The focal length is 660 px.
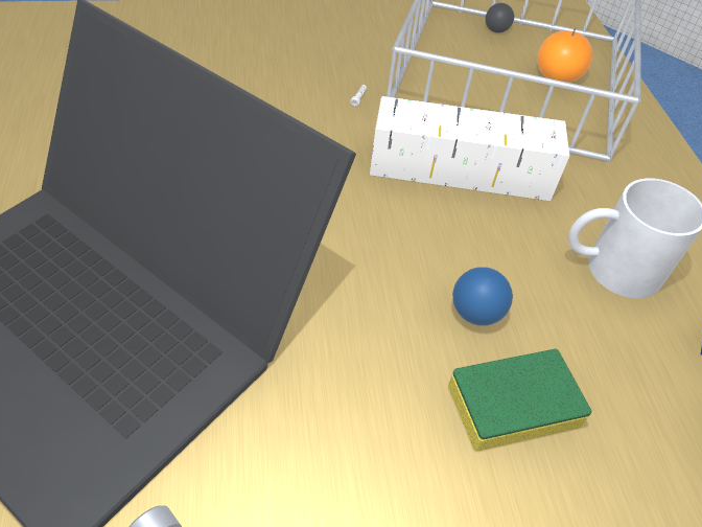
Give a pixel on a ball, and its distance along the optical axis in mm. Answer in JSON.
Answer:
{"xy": [483, 296], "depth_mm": 611}

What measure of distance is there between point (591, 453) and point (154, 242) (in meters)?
0.446

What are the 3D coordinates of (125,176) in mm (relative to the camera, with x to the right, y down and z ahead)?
(-222, -86, 640)

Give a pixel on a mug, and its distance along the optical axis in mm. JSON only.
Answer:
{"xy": [638, 246], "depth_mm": 640}

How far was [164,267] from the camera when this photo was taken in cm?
63.6

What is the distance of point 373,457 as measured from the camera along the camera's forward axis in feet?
1.818

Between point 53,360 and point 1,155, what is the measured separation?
318mm

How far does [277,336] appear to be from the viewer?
581 mm

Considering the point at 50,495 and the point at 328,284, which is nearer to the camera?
the point at 50,495

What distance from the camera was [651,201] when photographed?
2.249ft

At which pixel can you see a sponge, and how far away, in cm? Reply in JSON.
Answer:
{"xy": [517, 398], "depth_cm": 56.8}

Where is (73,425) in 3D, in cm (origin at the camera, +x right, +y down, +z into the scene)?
(-23.1, 13.5, 53.9)

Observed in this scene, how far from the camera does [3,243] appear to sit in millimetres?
657

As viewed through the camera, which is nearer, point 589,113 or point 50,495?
point 50,495

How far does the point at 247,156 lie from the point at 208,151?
44 millimetres

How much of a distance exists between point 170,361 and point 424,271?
0.274 metres

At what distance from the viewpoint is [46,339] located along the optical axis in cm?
58.8

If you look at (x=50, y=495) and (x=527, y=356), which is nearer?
(x=50, y=495)

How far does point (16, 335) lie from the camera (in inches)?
23.18

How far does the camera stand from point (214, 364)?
586 millimetres

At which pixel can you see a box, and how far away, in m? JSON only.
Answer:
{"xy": [469, 149], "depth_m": 0.733}
